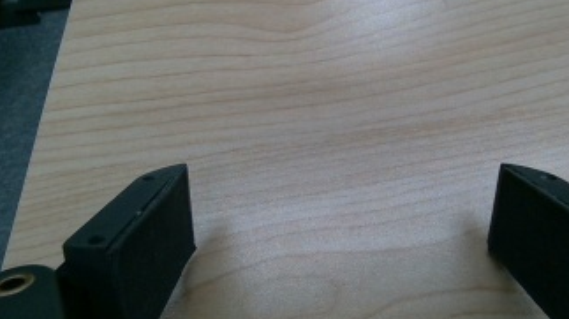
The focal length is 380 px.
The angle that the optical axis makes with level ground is 61 deg.
